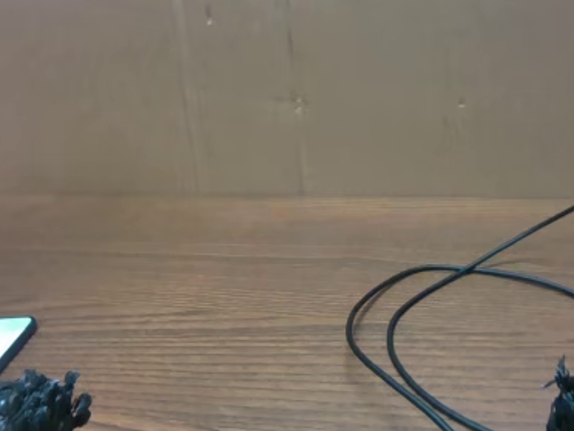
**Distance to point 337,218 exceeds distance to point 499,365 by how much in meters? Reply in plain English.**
The range offset of point 337,218 beyond point 499,365 is 0.233 m.

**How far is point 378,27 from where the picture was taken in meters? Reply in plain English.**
From the look of it, point 378,27 is 0.538 m from the camera.

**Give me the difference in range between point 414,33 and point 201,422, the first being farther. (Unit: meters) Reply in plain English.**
The front-to-back separation from point 201,422 back to point 414,33 is 0.200 m.

